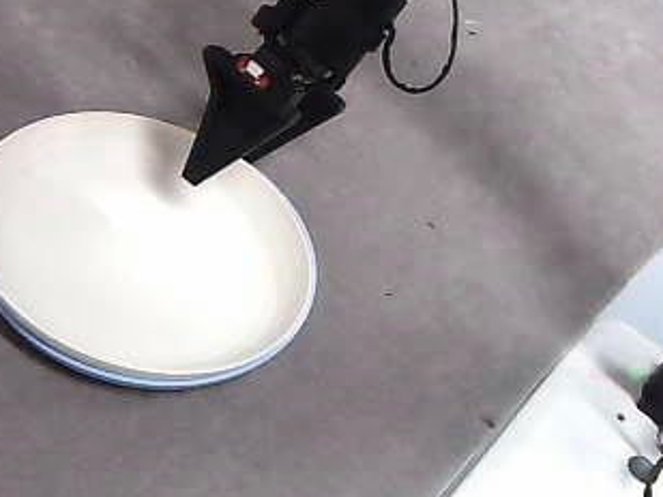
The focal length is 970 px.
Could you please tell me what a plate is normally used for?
A plate is normally used for holding and serving food.
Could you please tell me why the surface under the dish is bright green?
It's actually grey, not green.
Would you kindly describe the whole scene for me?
A black robotic gripper reaches over the rim of a round white dish with a blue outer edge, which sits on a grey surface. The dish looks empty, and a loop of black cable hangs near the gripper. In the lower right corner there is a bright white area with some dark parts at the edge of the view.
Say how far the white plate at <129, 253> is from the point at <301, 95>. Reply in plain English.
I get 13.9 cm.
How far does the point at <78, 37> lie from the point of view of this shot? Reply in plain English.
Roughly 71.0 cm from the viewpoint.
